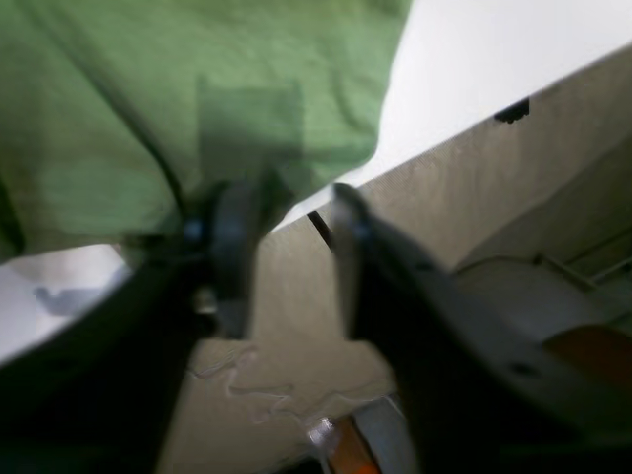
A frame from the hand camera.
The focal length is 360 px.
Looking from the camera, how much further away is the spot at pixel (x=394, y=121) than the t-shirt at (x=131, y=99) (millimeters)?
37 mm
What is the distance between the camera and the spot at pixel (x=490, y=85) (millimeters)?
158 mm
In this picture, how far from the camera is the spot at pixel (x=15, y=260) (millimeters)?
125 mm
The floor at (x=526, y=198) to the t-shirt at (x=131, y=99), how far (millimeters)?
1340 mm
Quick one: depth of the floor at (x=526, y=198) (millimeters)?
1225 mm
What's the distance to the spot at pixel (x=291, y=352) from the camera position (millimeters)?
1227 mm
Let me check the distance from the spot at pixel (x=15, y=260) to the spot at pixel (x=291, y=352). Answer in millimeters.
1168 mm
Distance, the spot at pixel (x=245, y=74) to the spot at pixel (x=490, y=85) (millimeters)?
104 mm
